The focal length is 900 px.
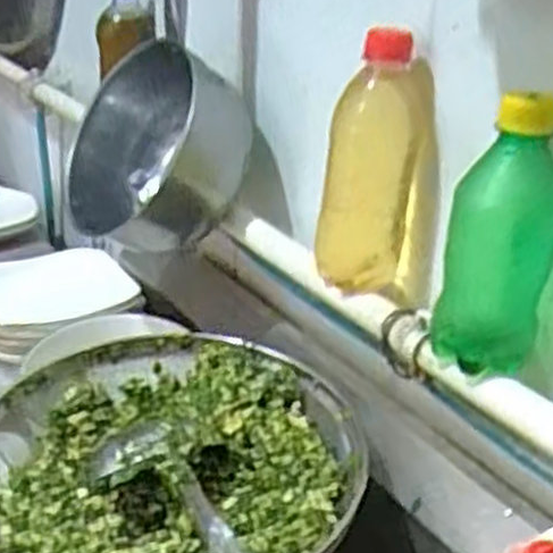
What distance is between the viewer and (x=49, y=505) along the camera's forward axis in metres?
0.601

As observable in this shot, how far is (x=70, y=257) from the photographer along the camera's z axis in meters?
1.065

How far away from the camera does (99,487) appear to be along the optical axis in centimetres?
60.6

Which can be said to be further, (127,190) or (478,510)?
(127,190)

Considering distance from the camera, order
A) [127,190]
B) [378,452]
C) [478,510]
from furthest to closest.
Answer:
[127,190], [378,452], [478,510]

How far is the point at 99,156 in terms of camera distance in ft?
2.895

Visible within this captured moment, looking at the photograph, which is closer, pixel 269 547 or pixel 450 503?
pixel 269 547

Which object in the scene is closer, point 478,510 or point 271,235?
point 478,510

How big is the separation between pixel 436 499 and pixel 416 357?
125 millimetres

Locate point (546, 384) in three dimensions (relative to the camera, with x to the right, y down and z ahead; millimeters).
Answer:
(163, 66, 553)

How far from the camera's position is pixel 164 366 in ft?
2.403

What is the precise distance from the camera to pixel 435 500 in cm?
63.9

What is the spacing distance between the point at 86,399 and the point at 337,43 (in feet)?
1.188

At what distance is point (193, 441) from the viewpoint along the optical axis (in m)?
0.625

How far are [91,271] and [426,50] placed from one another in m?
0.577

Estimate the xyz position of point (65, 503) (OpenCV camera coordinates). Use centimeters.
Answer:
(-14.6, 15.7, 60.1)

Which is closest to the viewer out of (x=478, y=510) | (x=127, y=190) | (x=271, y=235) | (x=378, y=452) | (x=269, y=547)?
(x=269, y=547)

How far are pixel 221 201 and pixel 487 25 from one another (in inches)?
10.29

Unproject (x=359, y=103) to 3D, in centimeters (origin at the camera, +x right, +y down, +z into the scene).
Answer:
(5.3, -11.2, 60.7)

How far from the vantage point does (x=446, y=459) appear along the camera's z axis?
62.7cm

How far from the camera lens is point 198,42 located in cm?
82.4

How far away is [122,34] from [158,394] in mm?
427

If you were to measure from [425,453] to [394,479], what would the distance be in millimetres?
45
